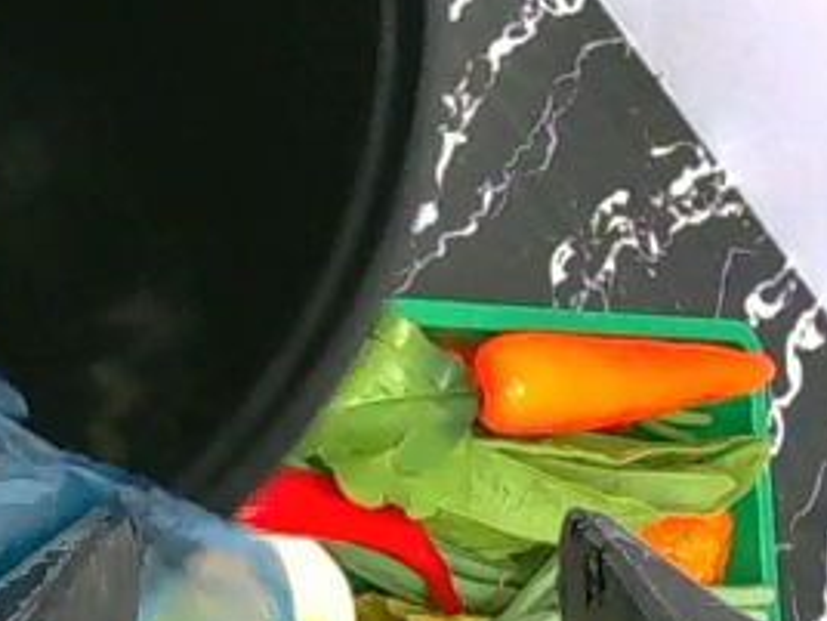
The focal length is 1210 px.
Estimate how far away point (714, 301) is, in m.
0.70
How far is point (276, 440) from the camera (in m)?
0.19
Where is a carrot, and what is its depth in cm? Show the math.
Position in the image: (603, 378)
Endpoints: (621, 338), (621, 427)
Apparent size = 427 - 338 = 89 px
True size ≈ 4.1 cm
Distance = focal length · true size / apparent size = 1210 · 4.1 / 89 = 55.7 cm
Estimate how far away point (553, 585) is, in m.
0.54
